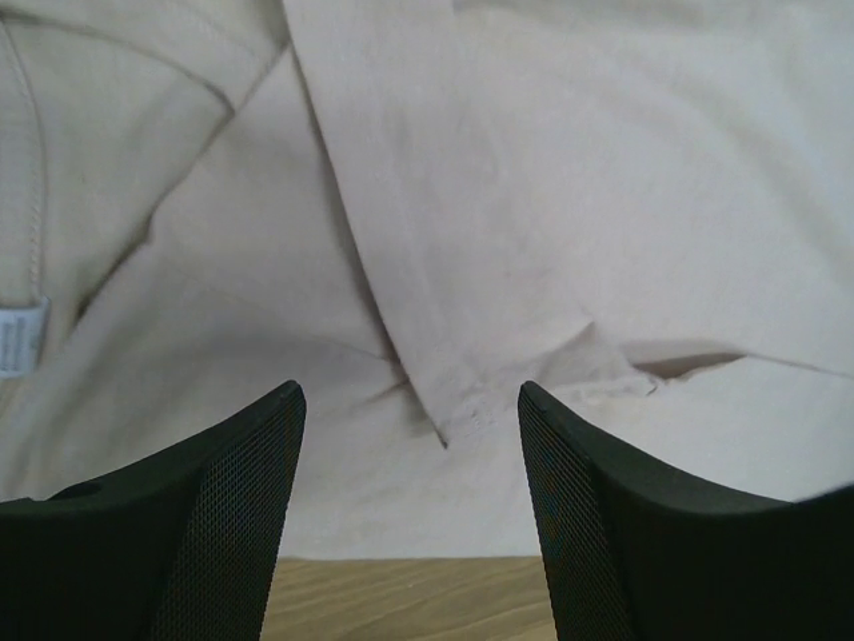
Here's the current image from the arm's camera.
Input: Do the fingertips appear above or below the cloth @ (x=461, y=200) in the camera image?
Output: below
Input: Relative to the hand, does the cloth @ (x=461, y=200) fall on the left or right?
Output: right
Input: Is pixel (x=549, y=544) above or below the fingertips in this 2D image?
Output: below
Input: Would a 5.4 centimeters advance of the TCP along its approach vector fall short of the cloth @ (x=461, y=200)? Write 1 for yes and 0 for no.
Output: 1
